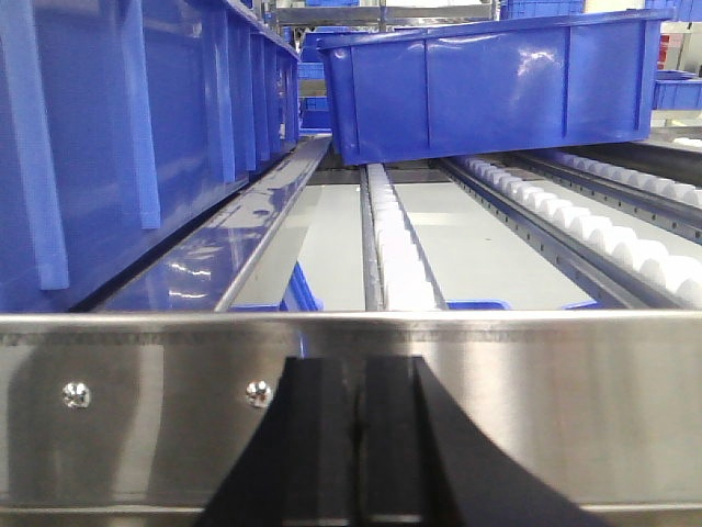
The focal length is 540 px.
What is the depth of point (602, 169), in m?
0.68
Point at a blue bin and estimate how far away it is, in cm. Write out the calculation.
Pixel: (554, 81)
Edge pixels: (329, 101), (654, 73)
Size in the image = sqrt((654 - 329)**2 + (101 - 73)**2) = 326 px
True size ~ 43.0 cm
Depth = focal length * true size / size in the image = 540 * 43.0 / 326 = 71.2 cm
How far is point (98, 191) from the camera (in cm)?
24.0
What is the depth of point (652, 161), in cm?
70.4
